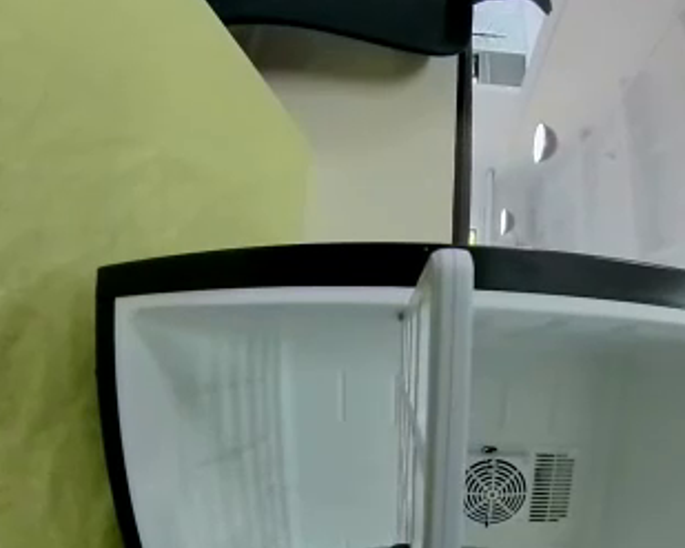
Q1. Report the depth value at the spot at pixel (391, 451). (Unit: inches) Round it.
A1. 13 in.

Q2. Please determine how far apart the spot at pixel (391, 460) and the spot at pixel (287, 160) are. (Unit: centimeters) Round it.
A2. 46 cm.

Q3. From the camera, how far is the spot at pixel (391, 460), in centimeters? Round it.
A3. 32 cm.

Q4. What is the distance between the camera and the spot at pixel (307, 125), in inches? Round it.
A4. 26 in.

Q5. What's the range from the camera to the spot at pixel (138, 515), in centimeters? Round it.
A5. 18 cm.

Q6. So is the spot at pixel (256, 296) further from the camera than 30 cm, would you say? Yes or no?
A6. No.

